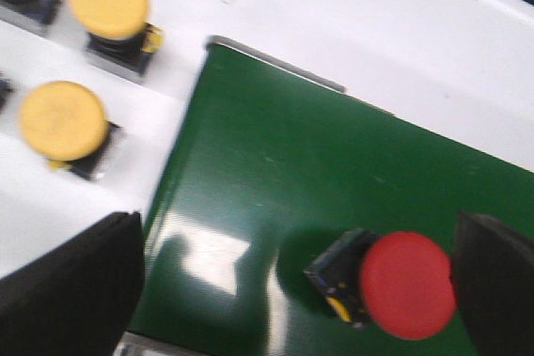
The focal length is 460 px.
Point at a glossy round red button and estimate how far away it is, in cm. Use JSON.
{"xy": [406, 287], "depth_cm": 17.6}
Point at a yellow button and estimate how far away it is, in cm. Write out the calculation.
Pixel: (63, 123)
Endpoints: (51, 83), (74, 159)
Size in the image = sqrt((74 - 51)^2 + (159 - 83)^2) = 79 px
Real size ≈ 3.8 cm
Distance from the camera = focal length * real size / size in the image = 460 * 3.8 / 79 = 22.1 cm
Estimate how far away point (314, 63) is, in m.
0.338
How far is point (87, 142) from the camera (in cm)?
21.7
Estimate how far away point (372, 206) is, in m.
0.254
